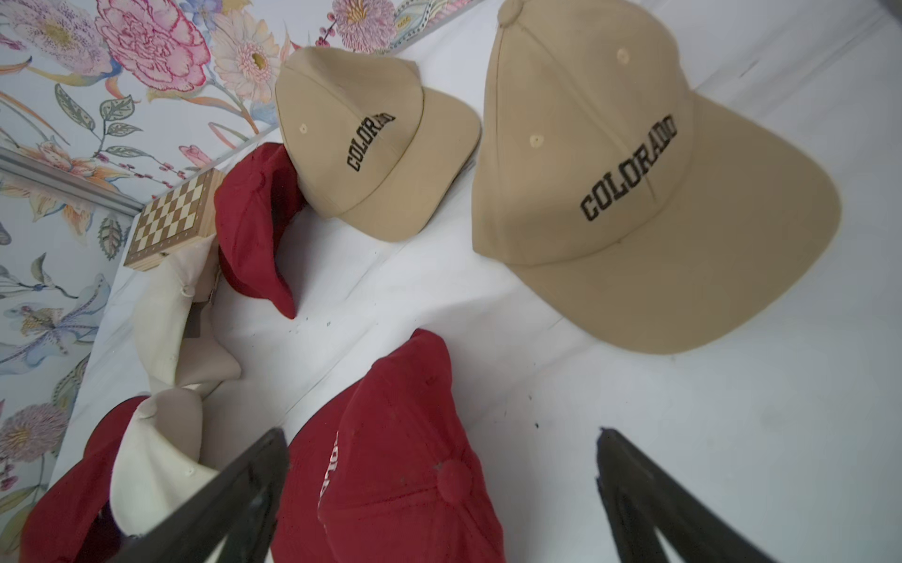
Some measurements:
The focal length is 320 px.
Wiping the photo from its right edge toward its left edge, which gets reached sooner, the dark red baseball cap at pixel (x=392, y=497) or the tan cap at pixel (x=659, y=216)? Answer: the tan cap
Which side edge of the frame is the tan cap at pixel (x=659, y=216) farthest from: right or left? Answer: left
